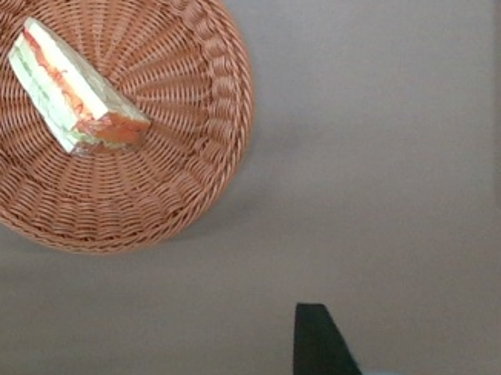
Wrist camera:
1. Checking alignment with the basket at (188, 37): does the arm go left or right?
Right
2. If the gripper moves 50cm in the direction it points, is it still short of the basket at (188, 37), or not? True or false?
False
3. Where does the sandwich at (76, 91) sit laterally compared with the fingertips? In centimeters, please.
Left: 6cm
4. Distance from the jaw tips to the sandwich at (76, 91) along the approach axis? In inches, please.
13in
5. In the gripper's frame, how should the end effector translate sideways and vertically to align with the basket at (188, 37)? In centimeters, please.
Right: 3cm and up: 6cm
